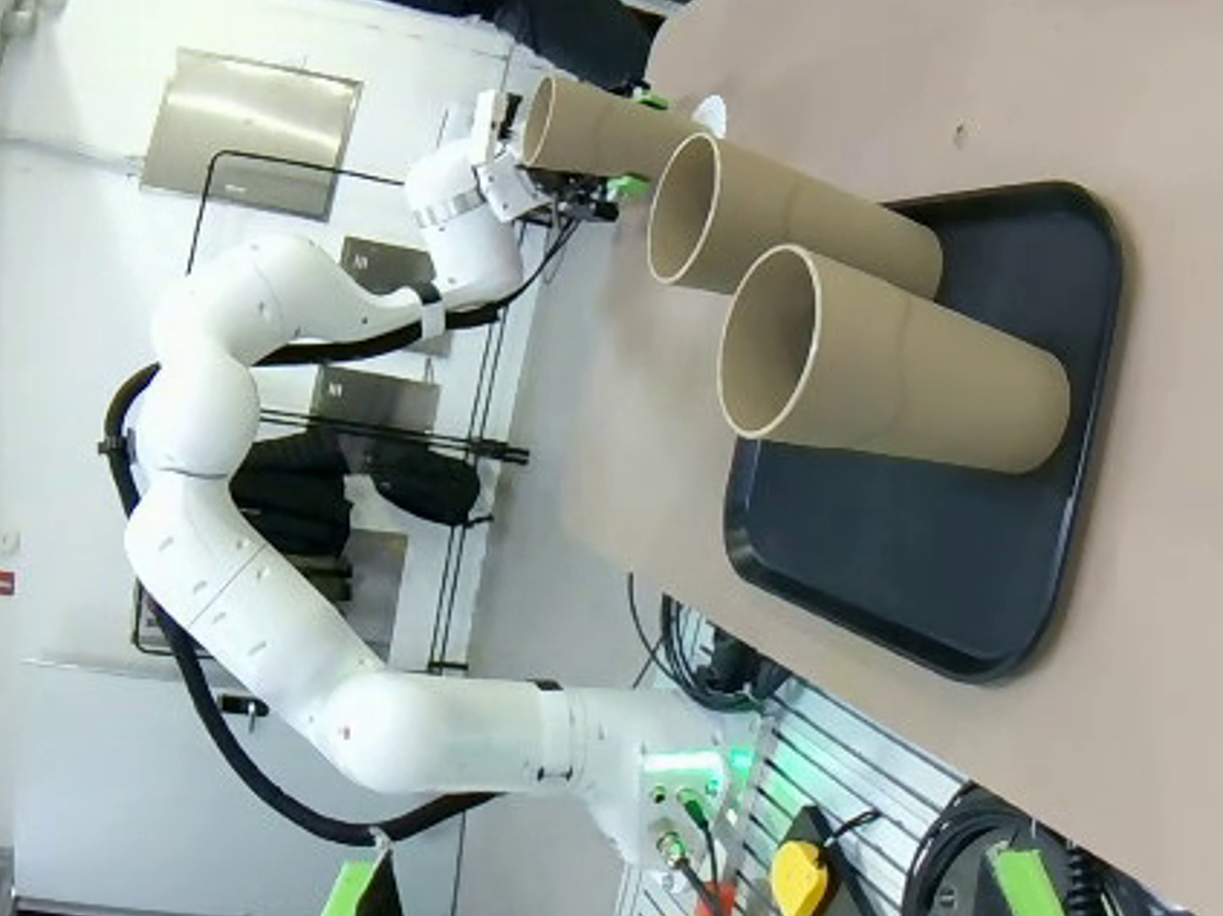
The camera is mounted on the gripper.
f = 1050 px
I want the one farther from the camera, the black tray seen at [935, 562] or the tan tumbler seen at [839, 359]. the black tray
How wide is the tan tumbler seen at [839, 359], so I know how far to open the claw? 7.2 centimeters
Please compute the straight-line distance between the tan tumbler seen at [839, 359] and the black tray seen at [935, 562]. 19.4 centimeters
